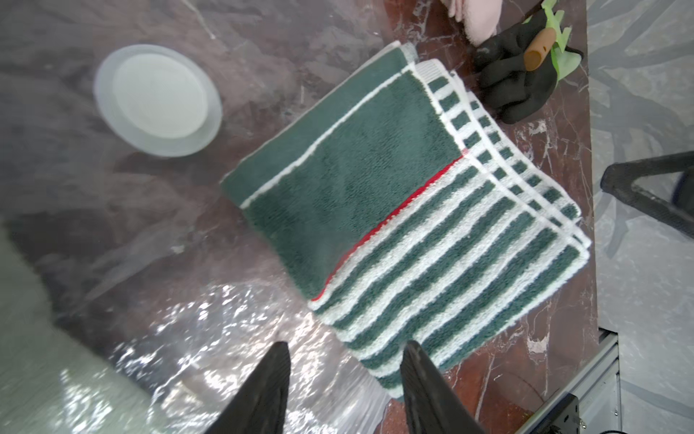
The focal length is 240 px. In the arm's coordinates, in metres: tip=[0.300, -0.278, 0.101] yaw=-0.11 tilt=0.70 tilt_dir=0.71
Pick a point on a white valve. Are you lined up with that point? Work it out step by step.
White valve: pixel (158, 100)
Going straight down, the gripper lands at: (284, 294)
Offset right in the image ≈ -0.069 m
Offset up in the image ≈ 0.107 m
Image right, in the arm's axes = (cos(yaw), sin(yaw)) = (cos(-0.11), sin(-0.11)) = (0.994, -0.110)
Image up, in the arm's axes = (-sin(yaw), cos(yaw)) = (0.110, 0.994)
Move = offset right × image right + offset up × image up = -0.069 × (0.994, -0.110) + 0.107 × (0.110, 0.994) = (-0.057, 0.114) m
Goal = tip + move = (0.300, -0.278) + (-0.057, 0.114) = (0.243, -0.164) m
Distance to move = √((-0.057)² + 0.114²) = 0.127 m
Lined up (within 0.02 m)? 0.127 ≥ 0.02, so no
